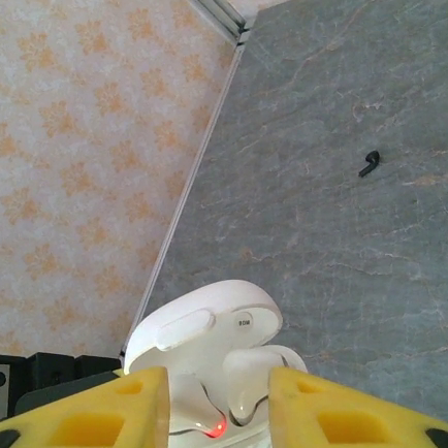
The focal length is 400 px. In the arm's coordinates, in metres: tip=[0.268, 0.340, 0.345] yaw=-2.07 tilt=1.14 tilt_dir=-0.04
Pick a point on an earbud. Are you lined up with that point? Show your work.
Earbud: at (192, 410)
Spot straight below the gripper: (249, 390)
Gap right in the picture ~ -0.012 m
Gap up in the picture ~ -0.004 m
Picture right, in the arm's axes = (cos(yaw), sin(yaw)) = (cos(-2.07), sin(-2.07)) = (-0.479, -0.878)
Picture up, in the arm's axes = (-sin(yaw), cos(yaw)) = (0.878, -0.479)
Move = gap right * picture right + gap up * picture up = -0.012 * (-0.479, -0.878) + (-0.004) * (0.878, -0.479) = (0.002, 0.012) m
Target = tip + move = (0.268, 0.340) + (0.002, 0.012) = (0.270, 0.352) m
Length of the move = sqrt(0.002**2 + 0.012**2) = 0.012 m
Lined up (within 0.02 m)? 0.012 < 0.02, so yes
